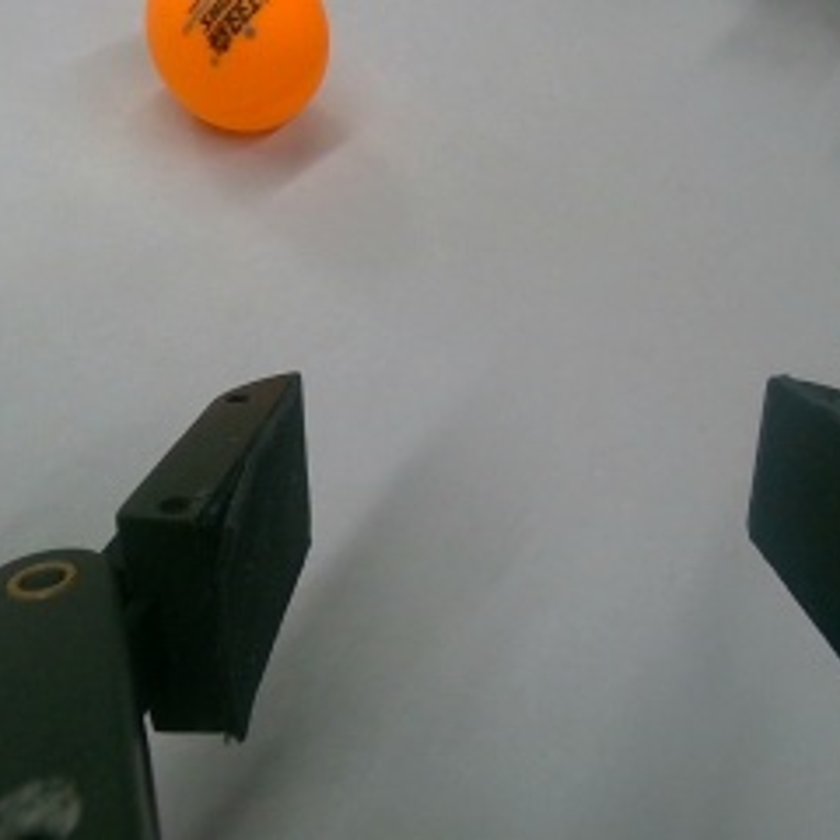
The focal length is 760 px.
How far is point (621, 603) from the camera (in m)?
0.145
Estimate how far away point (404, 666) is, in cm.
13.0
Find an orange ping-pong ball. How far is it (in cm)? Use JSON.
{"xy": [239, 50], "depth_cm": 15.5}
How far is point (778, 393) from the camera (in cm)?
9.9
